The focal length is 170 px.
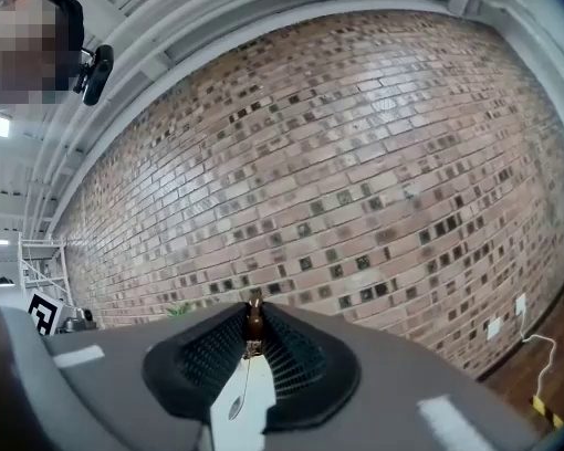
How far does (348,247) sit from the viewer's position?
0.582 meters

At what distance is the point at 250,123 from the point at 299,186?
37.3 centimetres

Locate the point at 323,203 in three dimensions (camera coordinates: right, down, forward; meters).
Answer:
(0.151, -0.078, 0.604)

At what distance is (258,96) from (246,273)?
0.809 metres

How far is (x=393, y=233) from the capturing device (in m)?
0.556

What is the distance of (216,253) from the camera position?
667 millimetres

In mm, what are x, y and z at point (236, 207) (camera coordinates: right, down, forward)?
(-186, -75, 661)

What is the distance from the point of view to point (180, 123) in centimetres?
74.5

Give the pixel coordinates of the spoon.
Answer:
(236, 408)

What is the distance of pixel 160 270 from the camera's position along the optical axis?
0.718 metres

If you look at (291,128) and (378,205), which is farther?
(291,128)

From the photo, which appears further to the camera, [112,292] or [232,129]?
[112,292]

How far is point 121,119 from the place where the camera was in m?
0.876

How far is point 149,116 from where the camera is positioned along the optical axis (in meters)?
0.808

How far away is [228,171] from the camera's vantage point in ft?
2.214

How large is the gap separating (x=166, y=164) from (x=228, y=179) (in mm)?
424

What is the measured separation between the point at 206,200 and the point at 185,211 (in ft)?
0.428
